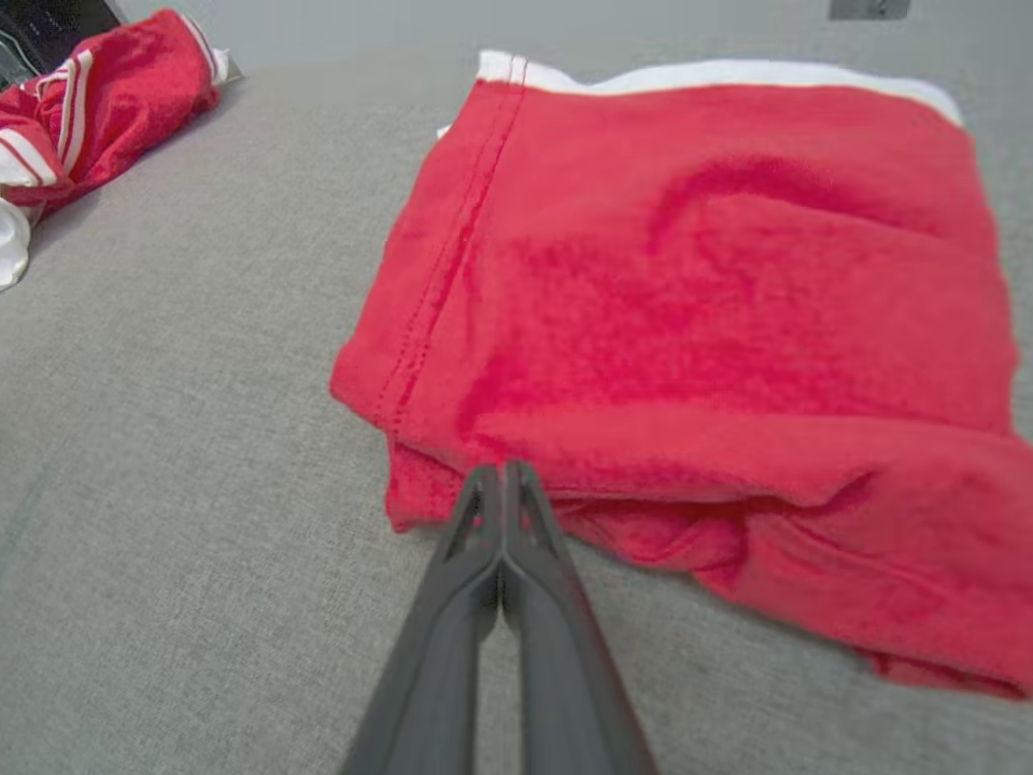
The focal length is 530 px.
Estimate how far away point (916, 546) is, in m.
0.09
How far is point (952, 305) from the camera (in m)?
0.10
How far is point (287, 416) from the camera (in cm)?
18.5
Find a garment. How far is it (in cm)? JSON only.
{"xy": [688, 313], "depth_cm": 11.4}
